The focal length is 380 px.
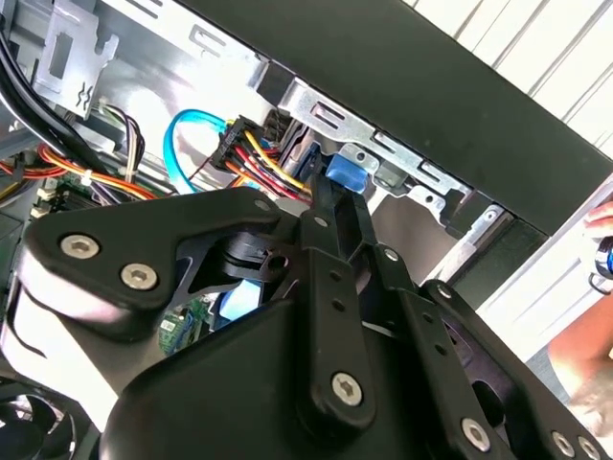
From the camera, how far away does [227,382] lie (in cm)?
6.3

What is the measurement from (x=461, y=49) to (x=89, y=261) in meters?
0.122

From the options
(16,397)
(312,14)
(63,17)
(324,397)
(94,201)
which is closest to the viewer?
(324,397)

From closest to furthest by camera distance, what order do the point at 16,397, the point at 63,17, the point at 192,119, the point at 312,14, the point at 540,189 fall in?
the point at 312,14 < the point at 540,189 < the point at 192,119 < the point at 63,17 < the point at 16,397

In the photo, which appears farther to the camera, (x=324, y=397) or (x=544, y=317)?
(x=544, y=317)

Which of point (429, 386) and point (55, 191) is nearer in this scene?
point (429, 386)

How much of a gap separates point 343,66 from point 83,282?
0.100 metres

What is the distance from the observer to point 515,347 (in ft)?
1.382

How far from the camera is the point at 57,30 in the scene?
21.9 centimetres

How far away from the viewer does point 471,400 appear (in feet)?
0.241

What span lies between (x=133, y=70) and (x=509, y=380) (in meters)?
0.307

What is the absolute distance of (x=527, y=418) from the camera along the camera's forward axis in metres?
0.083

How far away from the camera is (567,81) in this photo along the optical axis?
297 mm

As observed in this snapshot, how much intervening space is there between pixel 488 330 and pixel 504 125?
7.2 centimetres

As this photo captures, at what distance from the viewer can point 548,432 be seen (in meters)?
0.078

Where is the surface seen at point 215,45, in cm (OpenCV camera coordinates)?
(-2.9, -6.0, 12.3)

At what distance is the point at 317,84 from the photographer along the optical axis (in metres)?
0.127

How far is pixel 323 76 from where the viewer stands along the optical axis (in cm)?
12.5

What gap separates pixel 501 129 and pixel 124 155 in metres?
0.281

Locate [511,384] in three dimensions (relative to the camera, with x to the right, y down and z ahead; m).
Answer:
(0.050, 0.038, 0.091)

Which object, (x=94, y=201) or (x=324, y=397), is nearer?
(x=324, y=397)

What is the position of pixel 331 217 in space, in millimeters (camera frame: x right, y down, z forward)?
(9, -4, 127)

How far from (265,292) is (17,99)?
0.163 meters
